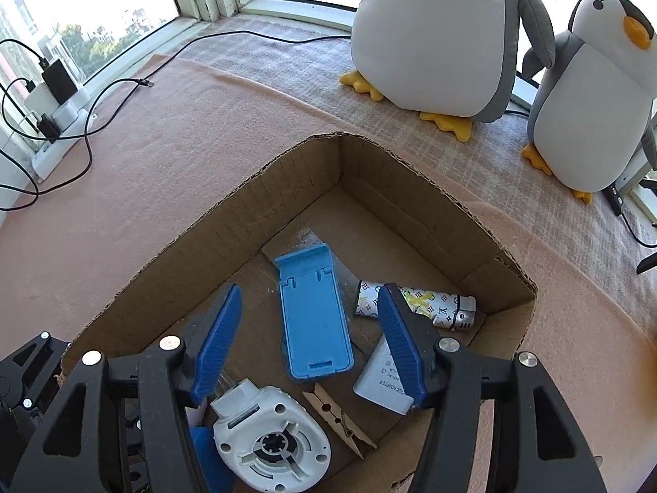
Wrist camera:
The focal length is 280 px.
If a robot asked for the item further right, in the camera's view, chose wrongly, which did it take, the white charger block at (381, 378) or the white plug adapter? The white plug adapter
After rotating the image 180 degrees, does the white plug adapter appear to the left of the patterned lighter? No
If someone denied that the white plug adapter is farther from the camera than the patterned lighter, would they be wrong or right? Right
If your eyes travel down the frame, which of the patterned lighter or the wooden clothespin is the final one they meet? The wooden clothespin
